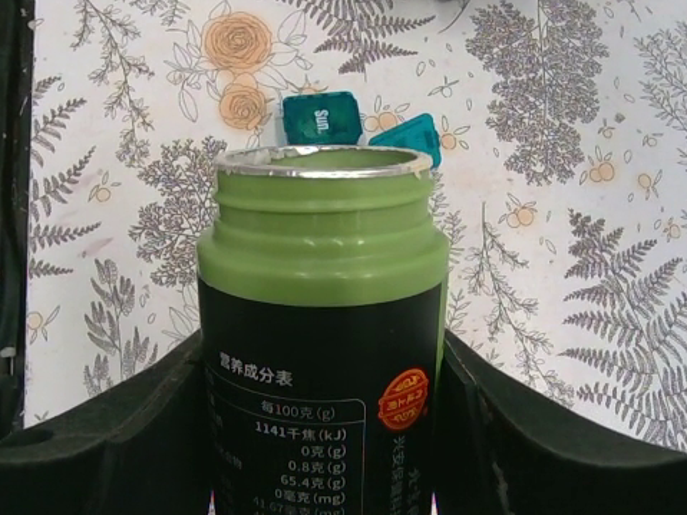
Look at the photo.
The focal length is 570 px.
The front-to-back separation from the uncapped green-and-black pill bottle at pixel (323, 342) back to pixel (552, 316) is 8.6 in.
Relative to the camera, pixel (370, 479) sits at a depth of 4.0 in.
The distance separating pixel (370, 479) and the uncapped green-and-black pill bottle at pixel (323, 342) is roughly 1.2 in.
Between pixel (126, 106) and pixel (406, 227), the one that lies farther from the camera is pixel (126, 106).
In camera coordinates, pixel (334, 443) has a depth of 3.8 in.
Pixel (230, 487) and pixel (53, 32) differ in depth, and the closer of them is pixel (230, 487).
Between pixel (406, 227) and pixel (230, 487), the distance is 2.4 in.
